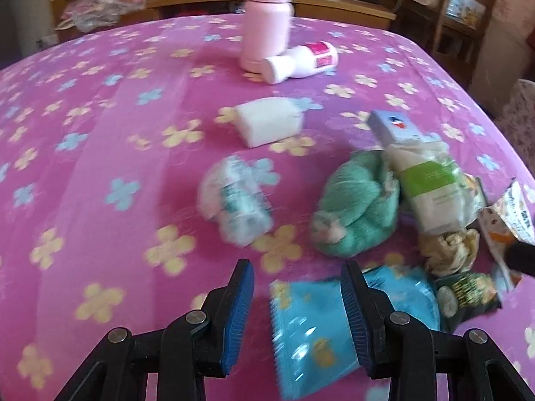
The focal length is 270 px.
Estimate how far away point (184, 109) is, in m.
0.289
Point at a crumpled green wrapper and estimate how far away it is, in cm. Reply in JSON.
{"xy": [355, 206], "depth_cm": 17.5}
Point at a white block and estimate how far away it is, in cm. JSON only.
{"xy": [268, 121], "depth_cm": 24.7}
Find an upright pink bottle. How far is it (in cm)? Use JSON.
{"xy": [266, 18], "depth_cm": 29.1}
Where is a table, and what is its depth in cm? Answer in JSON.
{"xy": [81, 163], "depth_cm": 22.0}
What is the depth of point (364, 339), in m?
0.075
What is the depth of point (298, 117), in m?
0.260
